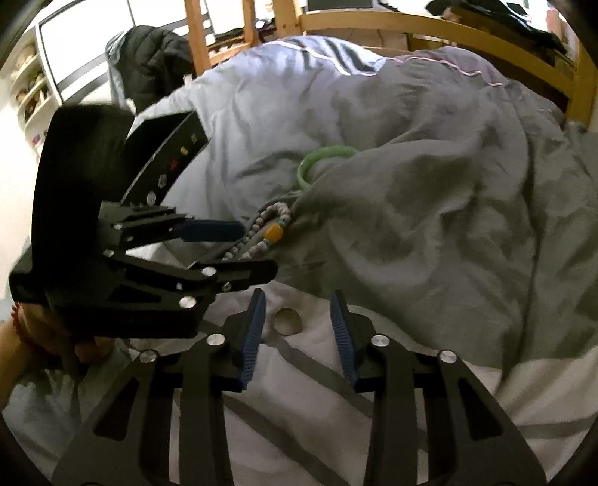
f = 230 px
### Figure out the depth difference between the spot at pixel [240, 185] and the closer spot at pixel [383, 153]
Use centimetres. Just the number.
7.8

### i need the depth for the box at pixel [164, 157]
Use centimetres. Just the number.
23.3

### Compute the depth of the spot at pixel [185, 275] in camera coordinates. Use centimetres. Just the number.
10.5

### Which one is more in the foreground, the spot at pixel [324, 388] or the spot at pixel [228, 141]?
spot at pixel [324, 388]

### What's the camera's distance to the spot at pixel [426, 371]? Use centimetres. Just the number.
6.1

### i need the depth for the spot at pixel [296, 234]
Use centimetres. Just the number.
17.9

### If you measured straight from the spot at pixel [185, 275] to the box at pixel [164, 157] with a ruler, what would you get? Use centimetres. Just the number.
20.5

